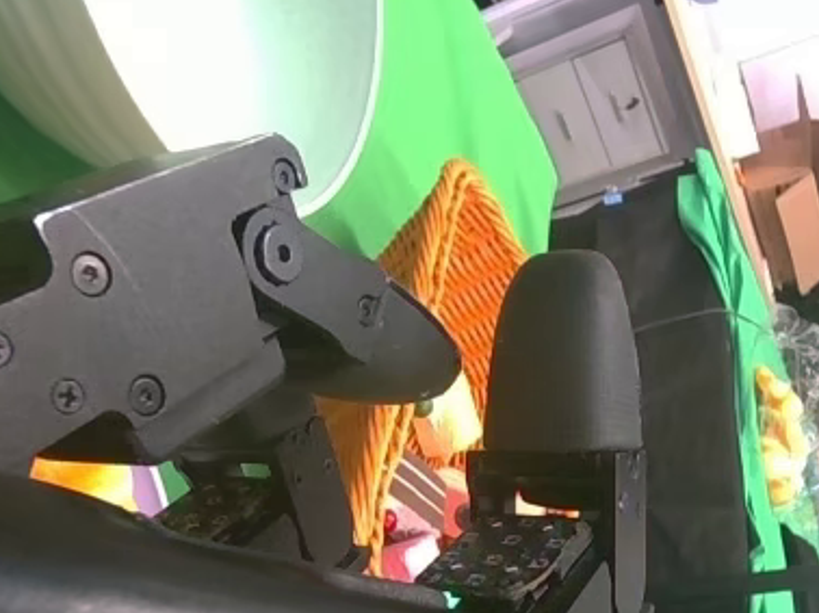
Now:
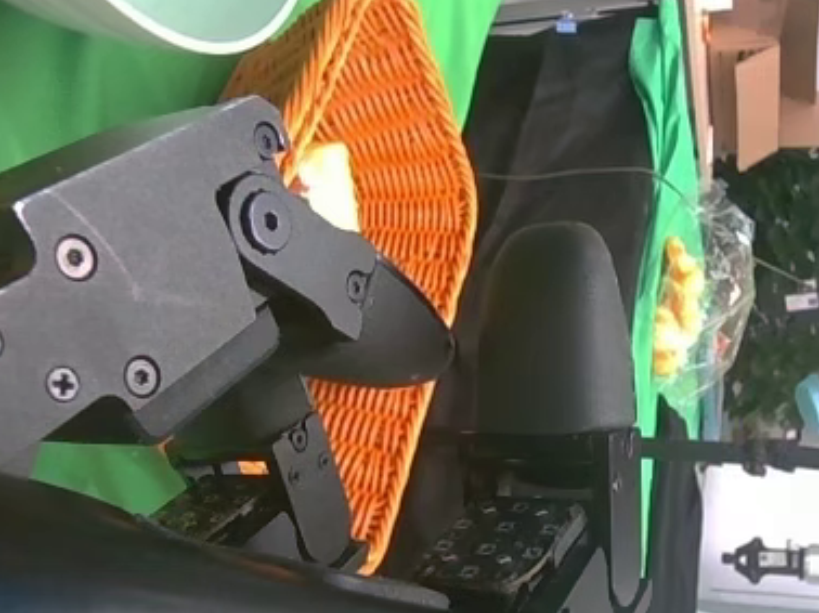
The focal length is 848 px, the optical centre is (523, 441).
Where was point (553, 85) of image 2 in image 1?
[612, 252]
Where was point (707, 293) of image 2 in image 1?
[808, 414]
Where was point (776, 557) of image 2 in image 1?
out of view
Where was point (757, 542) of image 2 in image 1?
out of view
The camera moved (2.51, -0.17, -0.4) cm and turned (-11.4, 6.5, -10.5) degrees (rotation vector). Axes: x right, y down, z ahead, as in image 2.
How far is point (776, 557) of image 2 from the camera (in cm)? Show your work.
In image 1: out of view, so can't triangulate
Depth ≈ 151.3 cm
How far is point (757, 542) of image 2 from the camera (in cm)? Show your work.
In image 1: out of view, so can't triangulate
Depth ≈ 154.7 cm
